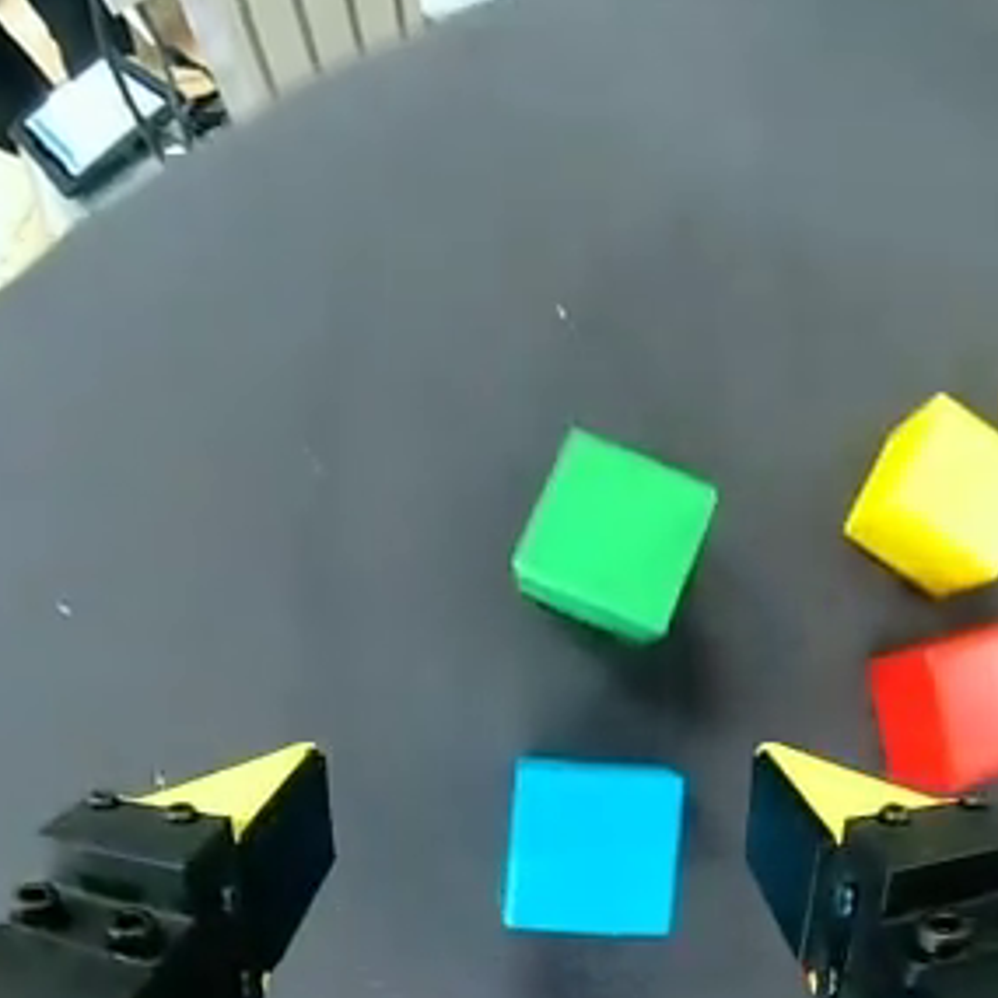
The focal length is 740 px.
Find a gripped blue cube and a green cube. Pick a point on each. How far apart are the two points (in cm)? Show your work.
Gripped blue cube: pixel (593, 859), depth ≈ 11.6 cm
Green cube: pixel (618, 534), depth ≈ 13.4 cm
Offset in the image plane ≈ 5.5 cm
Depth offset = 13.4 - 11.6 = 1.8 cm
Straight-line distance = √(offset in the image plane² + depth offset²) = √(5.5² + 1.8²) = 5.8 cm
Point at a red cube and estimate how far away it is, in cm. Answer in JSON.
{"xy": [968, 709], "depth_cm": 12.6}
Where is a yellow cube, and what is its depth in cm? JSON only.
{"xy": [943, 502], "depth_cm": 13.8}
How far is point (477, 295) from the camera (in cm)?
18.3
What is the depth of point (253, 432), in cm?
17.0
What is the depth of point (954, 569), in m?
0.145
